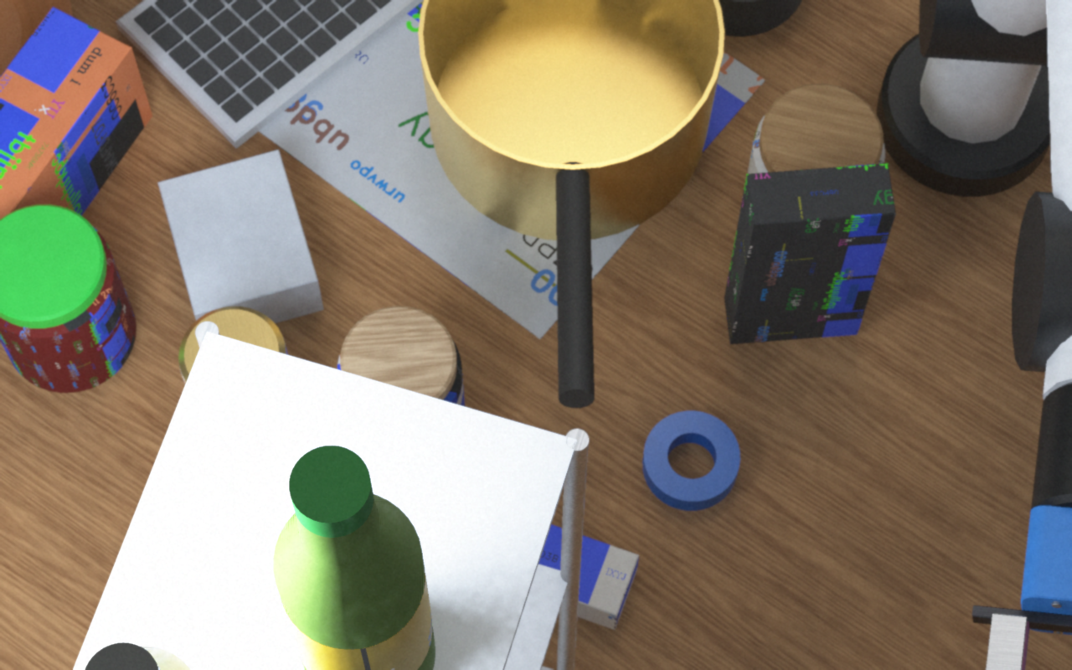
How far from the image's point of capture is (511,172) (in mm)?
1553

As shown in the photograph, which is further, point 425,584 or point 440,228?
point 440,228

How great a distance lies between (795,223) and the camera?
1.438m

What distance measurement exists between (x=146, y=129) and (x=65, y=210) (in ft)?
0.566

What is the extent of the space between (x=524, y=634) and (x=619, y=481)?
28.1 cm

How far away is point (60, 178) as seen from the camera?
5.190 ft

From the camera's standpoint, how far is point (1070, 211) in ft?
4.021

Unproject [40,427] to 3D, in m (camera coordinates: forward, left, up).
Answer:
(1.584, 0.327, -0.061)

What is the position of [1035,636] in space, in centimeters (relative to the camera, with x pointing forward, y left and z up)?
(153.0, -31.9, -19.2)

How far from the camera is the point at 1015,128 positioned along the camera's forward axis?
5.355ft

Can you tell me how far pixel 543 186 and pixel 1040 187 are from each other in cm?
35.7

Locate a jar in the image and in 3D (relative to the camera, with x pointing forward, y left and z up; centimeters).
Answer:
[61, 301], at (148.8, 29.4, 2.1)

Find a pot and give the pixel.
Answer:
(566,112)

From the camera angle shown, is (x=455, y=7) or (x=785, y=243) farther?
(x=455, y=7)

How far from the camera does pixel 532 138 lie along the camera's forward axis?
1662 millimetres

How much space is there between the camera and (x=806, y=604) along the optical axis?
1.538m

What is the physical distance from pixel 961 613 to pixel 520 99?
1.527 feet

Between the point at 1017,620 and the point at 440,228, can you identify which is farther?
the point at 440,228

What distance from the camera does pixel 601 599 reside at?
1.504 m
